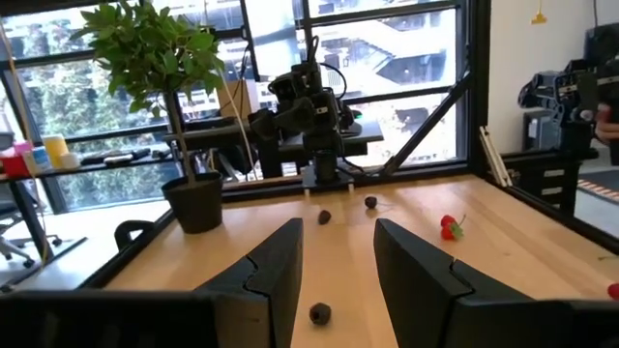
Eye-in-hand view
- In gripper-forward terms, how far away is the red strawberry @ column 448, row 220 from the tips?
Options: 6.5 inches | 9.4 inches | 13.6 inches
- 13.6 inches
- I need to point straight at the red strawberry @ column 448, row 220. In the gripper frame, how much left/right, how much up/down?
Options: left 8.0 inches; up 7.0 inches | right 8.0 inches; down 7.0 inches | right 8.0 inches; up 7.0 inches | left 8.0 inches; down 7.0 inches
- right 8.0 inches; down 7.0 inches
